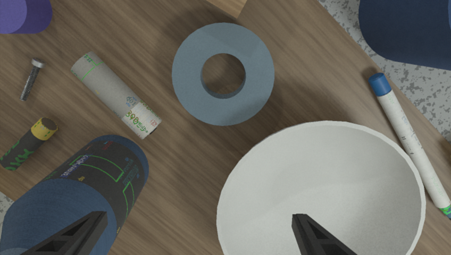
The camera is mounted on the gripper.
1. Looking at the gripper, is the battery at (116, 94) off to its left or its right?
Left.
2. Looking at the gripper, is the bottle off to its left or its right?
Left.
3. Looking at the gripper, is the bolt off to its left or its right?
Left.
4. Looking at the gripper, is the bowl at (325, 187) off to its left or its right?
Right.
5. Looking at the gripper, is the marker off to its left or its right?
Right.
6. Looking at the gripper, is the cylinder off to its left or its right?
Left.
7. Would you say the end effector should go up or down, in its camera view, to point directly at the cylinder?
Up.
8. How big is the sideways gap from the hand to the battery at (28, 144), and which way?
5 inches left.
